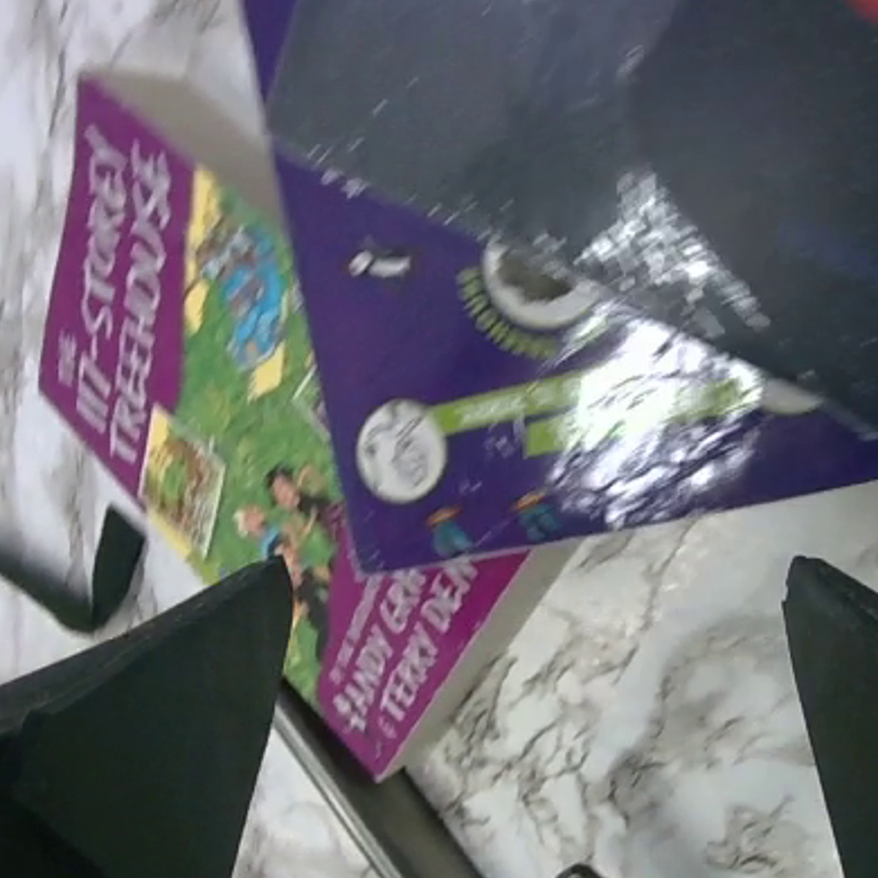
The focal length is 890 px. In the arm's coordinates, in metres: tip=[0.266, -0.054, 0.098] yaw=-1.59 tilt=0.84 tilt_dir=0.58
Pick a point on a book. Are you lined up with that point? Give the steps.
Book: at (181, 368)
Where the gripper would land if lowered vertically: (659, 517)
Offset right in the image ≈ -0.172 m
Offset up in the image ≈ 0.025 m
Image right, in the arm's axes = (cos(yaw), sin(yaw)) = (cos(-1.59), sin(-1.59)) = (-0.019, -1.000)
Image up, in the arm's axes = (-sin(yaw), cos(yaw)) = (1.000, -0.019)
Move = offset right · image right + offset up · image up = -0.172 · (-0.019, -1.000) + 0.025 · (1.000, -0.019) = (0.028, 0.172) m
Goal = tip + move = (0.266, -0.054) + (0.028, 0.172) = (0.294, 0.118) m
Distance to move = √(0.028² + 0.172²) = 0.174 m
Lined up (within 0.02 m)? 0.174 ≥ 0.02, so no
